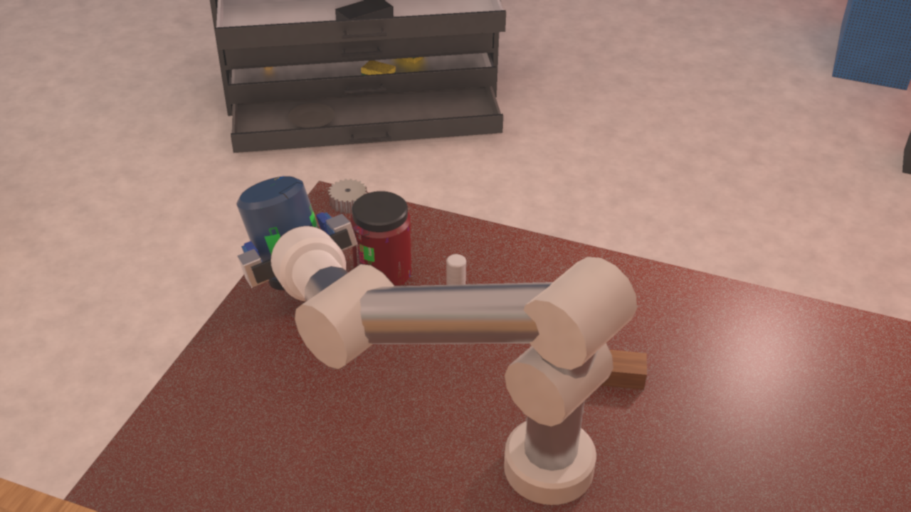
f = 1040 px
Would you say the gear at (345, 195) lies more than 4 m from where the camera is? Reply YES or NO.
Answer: NO
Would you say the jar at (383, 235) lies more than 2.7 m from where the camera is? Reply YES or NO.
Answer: NO
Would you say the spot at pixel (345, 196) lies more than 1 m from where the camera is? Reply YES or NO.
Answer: YES
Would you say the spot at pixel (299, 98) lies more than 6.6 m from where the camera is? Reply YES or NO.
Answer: NO
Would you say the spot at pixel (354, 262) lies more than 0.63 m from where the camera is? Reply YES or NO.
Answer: YES
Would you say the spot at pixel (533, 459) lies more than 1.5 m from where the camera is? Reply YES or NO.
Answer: NO
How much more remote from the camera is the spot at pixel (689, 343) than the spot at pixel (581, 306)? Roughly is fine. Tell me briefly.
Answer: Looks like 0.4 m.
